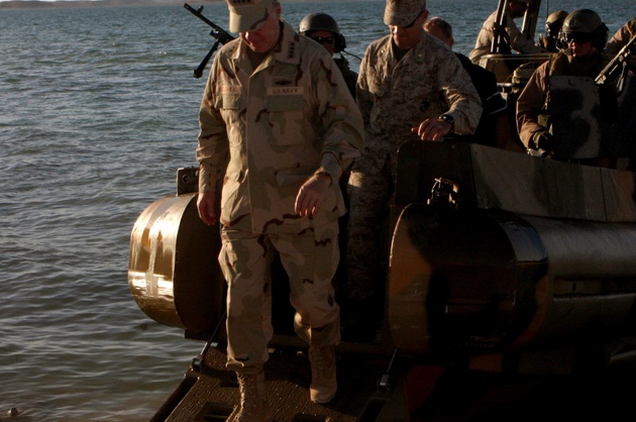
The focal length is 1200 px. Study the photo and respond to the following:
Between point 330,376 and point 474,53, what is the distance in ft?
16.0

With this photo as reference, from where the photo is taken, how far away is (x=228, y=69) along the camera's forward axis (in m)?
4.41

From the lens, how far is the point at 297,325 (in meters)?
4.54

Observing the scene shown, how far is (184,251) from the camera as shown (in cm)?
512

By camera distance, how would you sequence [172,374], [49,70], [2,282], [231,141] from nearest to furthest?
1. [231,141]
2. [172,374]
3. [2,282]
4. [49,70]

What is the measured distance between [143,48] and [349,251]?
141 feet

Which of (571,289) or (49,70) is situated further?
(49,70)

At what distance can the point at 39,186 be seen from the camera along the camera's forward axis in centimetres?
1339

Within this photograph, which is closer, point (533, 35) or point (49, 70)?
point (533, 35)

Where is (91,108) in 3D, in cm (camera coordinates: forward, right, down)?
(2269, -430, -194)

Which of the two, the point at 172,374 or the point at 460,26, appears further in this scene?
the point at 460,26

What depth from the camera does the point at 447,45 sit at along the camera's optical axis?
5.86 meters

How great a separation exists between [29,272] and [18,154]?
706 centimetres

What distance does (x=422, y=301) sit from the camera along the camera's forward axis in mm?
4604

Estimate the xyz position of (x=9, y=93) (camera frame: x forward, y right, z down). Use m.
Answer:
(27.18, -7.04, -2.68)

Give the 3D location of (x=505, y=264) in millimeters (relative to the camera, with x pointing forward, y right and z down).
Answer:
(4658, 717, 202)

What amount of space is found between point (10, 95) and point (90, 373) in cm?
2045

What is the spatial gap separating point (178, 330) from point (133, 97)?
17461 millimetres

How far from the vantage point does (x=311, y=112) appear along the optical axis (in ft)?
14.3

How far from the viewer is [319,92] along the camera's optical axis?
4310 mm

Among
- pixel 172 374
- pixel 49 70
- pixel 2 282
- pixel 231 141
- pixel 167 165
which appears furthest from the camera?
pixel 49 70

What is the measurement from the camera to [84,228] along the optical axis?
432 inches

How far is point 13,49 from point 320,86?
49.5 m
